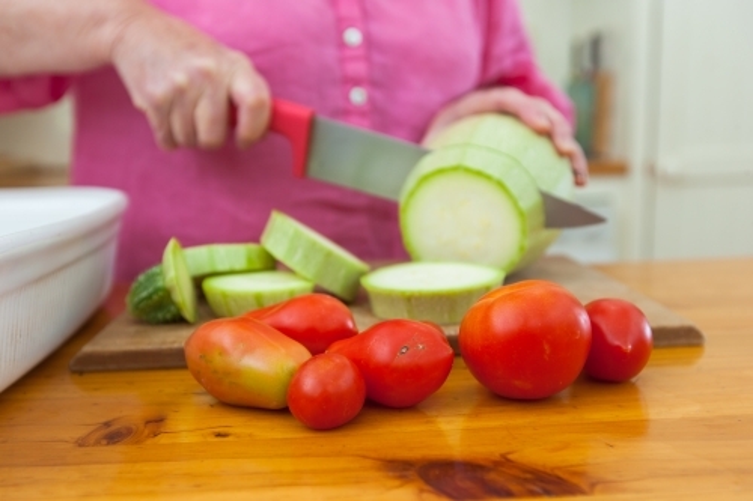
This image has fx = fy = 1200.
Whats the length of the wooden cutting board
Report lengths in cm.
39.7
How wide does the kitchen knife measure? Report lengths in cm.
4.2
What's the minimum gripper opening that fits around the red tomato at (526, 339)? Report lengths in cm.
6.9
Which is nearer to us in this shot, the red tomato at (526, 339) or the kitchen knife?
red tomato
